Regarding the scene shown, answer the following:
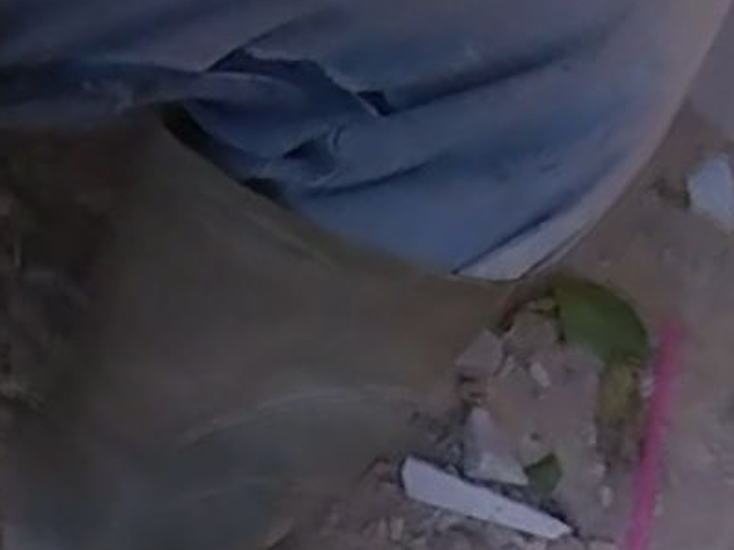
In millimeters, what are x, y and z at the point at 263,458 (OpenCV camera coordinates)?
(-46, 81, 519)

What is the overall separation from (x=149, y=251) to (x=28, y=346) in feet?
0.871

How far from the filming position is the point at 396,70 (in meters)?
0.352

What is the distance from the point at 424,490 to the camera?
65.8 centimetres

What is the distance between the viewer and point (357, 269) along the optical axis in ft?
1.366

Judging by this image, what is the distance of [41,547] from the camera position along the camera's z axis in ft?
2.054

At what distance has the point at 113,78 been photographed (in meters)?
0.380

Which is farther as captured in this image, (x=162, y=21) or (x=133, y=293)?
(x=133, y=293)

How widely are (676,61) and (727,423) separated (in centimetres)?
38.0

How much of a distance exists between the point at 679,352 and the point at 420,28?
16.67 inches

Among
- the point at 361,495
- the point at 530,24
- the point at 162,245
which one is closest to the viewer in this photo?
the point at 530,24

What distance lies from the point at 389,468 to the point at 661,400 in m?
0.161

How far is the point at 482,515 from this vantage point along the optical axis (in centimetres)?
65.3

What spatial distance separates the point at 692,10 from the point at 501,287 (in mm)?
122

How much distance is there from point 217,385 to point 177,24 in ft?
0.541

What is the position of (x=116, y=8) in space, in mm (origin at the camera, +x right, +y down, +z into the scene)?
(-80, -86, 371)

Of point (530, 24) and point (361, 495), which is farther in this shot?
point (361, 495)

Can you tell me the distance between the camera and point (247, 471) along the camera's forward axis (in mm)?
525

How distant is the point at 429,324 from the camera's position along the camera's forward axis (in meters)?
0.432

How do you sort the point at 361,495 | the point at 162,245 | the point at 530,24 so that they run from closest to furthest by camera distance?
1. the point at 530,24
2. the point at 162,245
3. the point at 361,495

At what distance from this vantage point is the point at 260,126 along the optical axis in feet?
1.259

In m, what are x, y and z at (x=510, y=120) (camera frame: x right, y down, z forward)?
(0.042, -0.046, 0.351)

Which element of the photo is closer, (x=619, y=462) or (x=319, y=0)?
(x=319, y=0)
